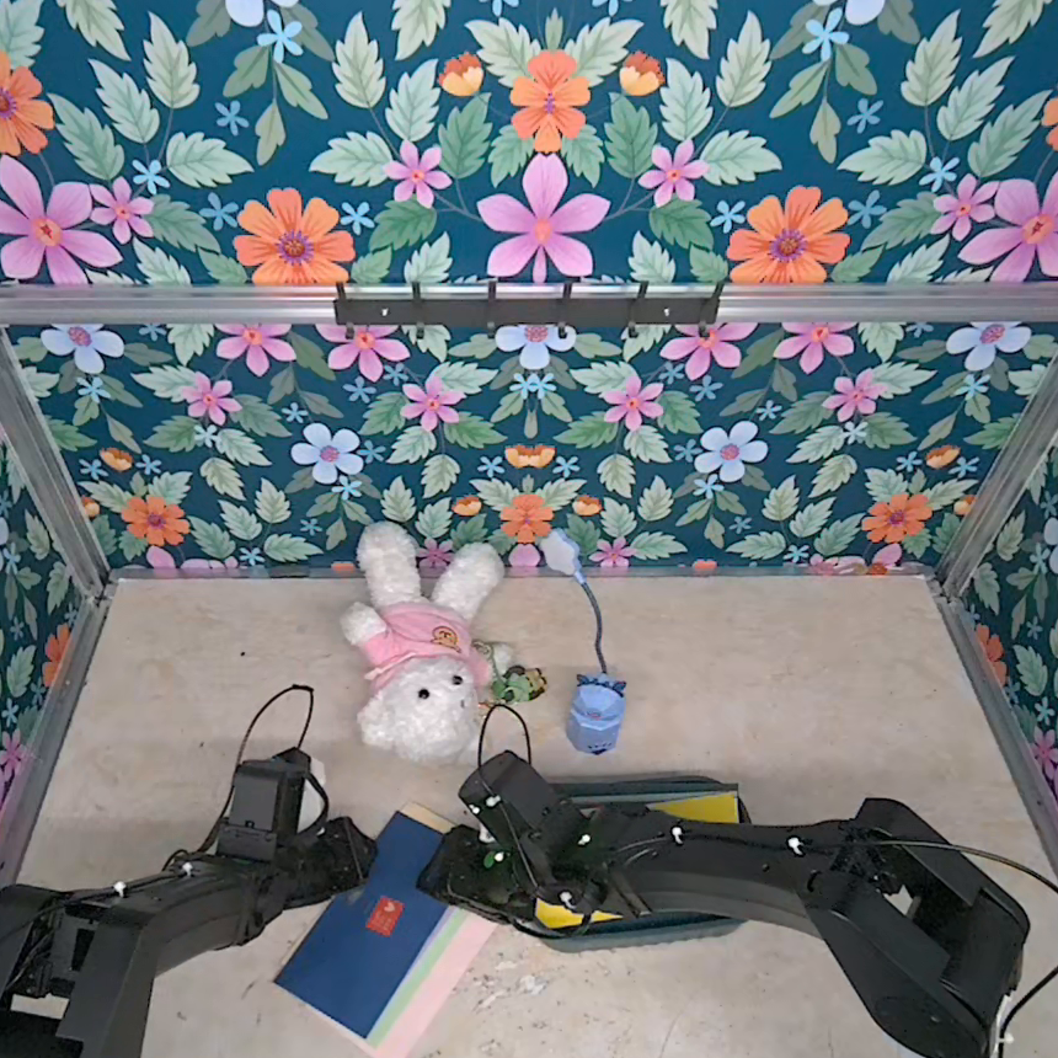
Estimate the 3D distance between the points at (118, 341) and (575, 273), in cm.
50.3
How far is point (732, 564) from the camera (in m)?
1.252
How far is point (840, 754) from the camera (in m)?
1.052
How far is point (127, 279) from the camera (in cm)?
94.0
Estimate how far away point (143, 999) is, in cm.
49.5
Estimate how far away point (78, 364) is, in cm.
101.8
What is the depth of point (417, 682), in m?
0.990
